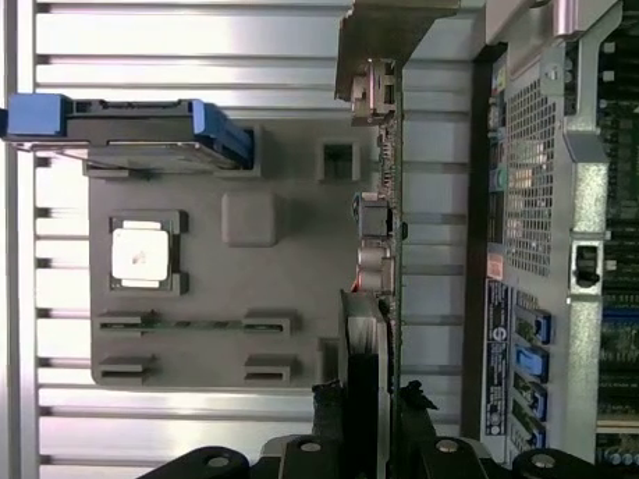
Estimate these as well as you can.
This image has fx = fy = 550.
In this image, the depth of the spot at pixel x=48, y=128 is roughly 274 millimeters.
The real-world distance between the spot at pixel x=227, y=390 and the spot at pixel x=451, y=187 is approximately 238 millimeters.
The distance from the spot at pixel x=107, y=262 to the spot at pixel x=42, y=180 is 87 millimeters.
